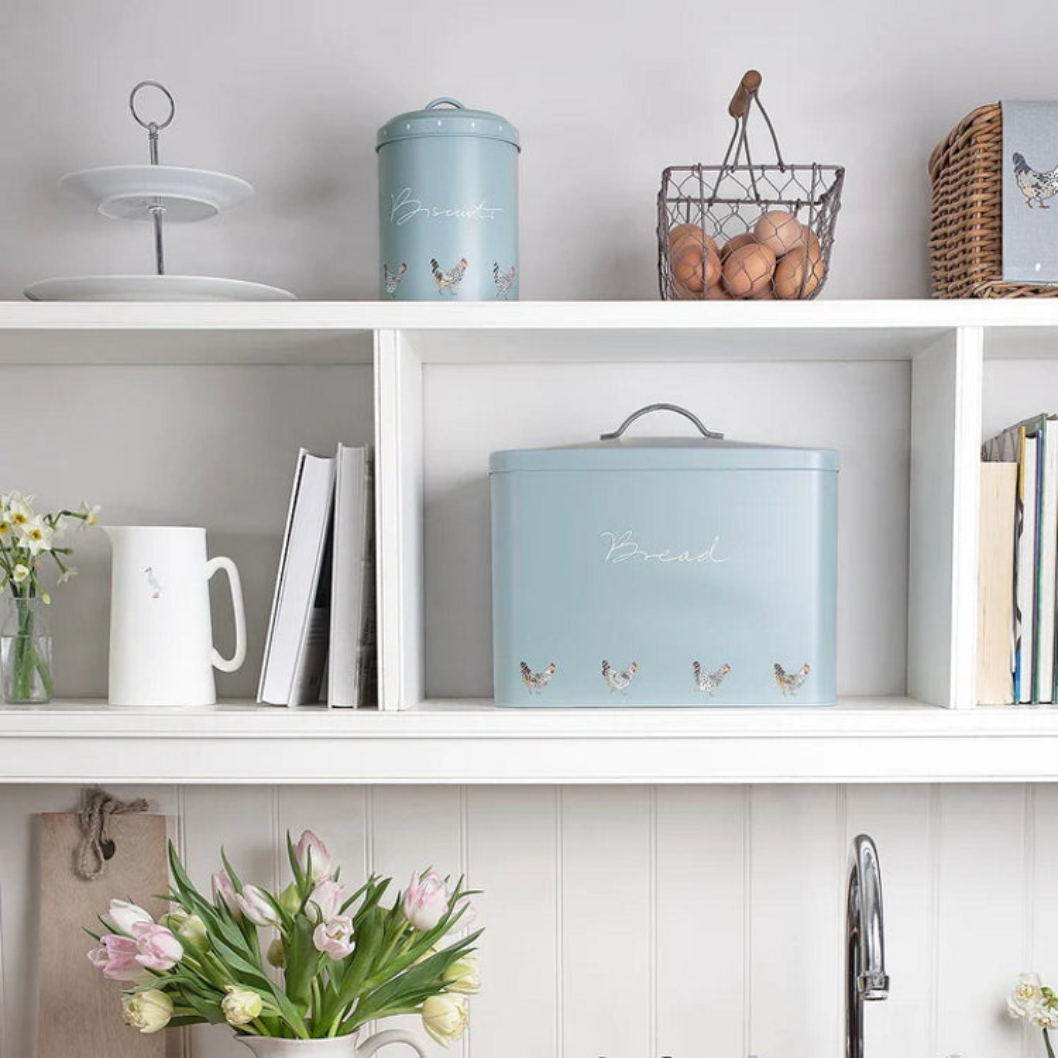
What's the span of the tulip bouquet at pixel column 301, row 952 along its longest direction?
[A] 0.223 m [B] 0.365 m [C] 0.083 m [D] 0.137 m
[B]
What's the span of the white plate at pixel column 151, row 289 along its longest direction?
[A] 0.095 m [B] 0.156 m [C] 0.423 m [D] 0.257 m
[D]
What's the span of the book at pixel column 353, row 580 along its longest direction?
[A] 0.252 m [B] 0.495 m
[A]
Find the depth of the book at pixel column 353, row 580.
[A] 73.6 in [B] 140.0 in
[A]
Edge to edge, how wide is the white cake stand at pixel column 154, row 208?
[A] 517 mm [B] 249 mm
[B]
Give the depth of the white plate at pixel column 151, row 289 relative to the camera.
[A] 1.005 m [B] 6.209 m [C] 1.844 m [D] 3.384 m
[C]
